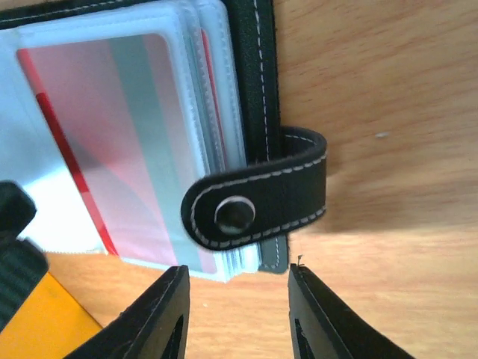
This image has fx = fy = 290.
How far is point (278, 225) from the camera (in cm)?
7.6
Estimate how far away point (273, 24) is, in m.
0.073
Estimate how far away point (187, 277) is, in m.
0.096
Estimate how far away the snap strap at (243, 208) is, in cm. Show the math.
Physical span: about 3.9 cm
Endpoints: (194, 240), (326, 156)
Apparent span = sqrt((326 - 194)^2 + (240 - 156)^2) = 156 px
Depth = focal length * physical span / apparent span = 290 * 3.9 / 156 = 7.2 cm
